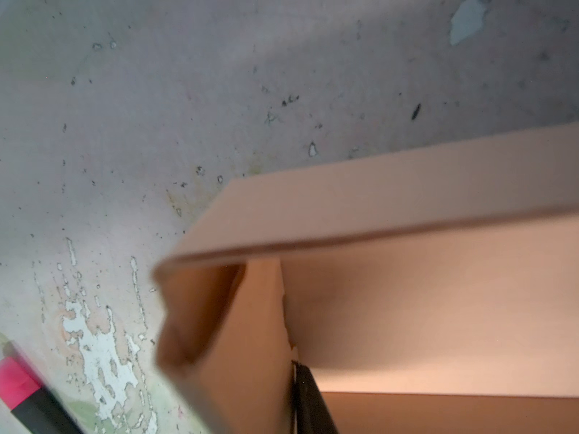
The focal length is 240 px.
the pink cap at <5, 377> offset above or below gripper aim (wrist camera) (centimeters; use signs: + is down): 7.7
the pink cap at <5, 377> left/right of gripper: left
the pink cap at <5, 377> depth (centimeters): 17.4
